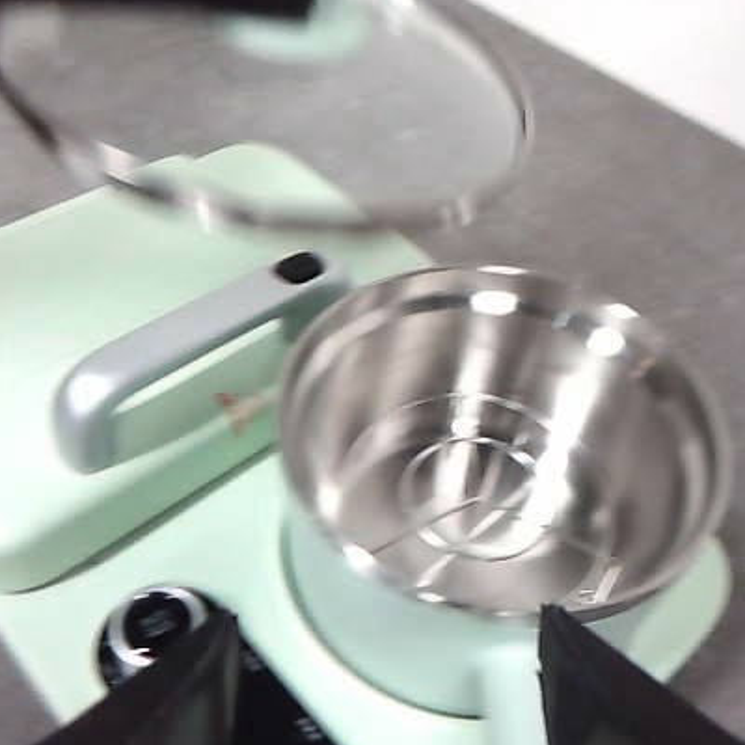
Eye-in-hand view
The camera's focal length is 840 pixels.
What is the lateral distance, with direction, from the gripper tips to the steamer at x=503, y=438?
4.9 cm right.

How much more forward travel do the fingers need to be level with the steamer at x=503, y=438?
Approx. 22.7 cm.

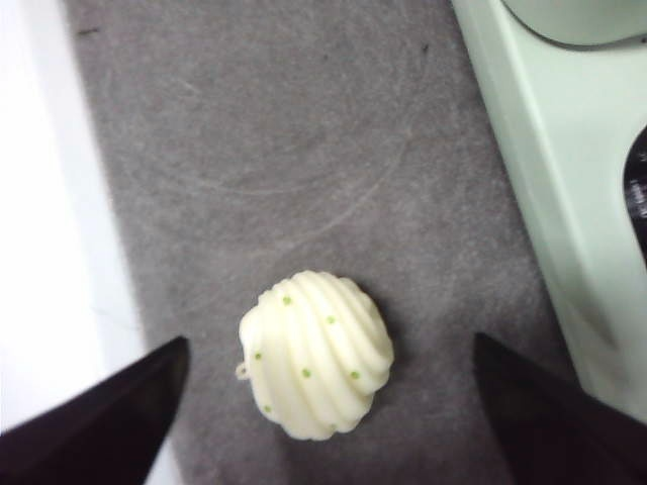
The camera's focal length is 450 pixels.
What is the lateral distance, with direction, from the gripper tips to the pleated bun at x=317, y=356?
0.5 cm left.

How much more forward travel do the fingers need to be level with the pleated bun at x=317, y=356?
Approx. 2.4 cm.

